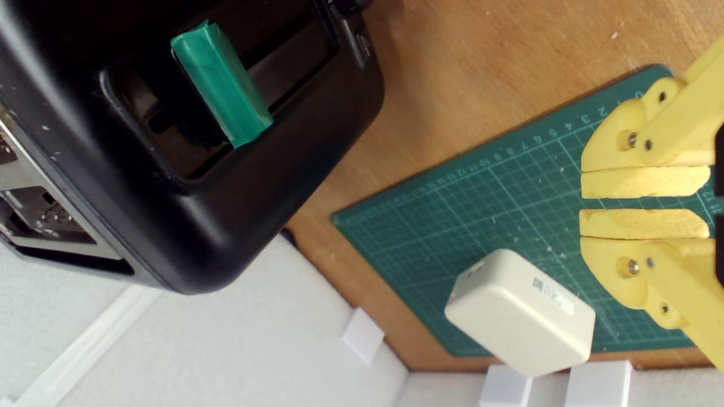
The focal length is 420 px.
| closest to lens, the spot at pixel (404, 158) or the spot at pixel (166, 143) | The spot at pixel (166, 143). |
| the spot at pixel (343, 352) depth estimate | 29.6 inches. |
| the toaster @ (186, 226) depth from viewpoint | 10.0 inches. |
